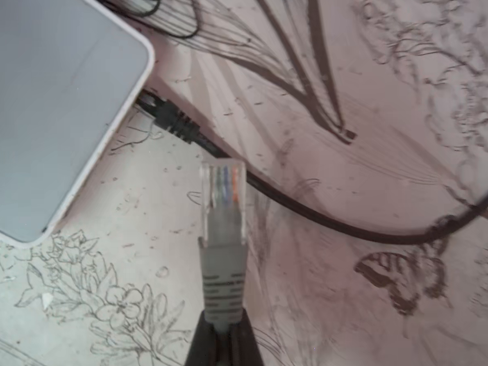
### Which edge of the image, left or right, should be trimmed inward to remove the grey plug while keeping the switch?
right

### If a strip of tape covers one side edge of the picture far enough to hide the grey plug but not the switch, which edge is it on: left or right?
right

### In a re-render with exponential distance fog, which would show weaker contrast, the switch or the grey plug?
the switch

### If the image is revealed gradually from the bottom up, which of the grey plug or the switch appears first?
the grey plug

